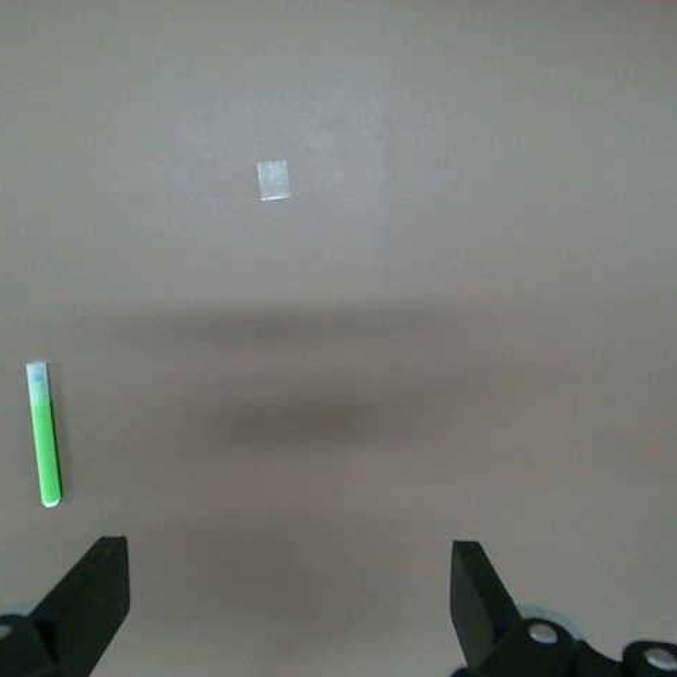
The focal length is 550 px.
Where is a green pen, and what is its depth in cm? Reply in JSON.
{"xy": [37, 374], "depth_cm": 46.7}
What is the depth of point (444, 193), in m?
0.453
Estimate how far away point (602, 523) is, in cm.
52.7
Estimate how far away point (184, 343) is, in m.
0.470
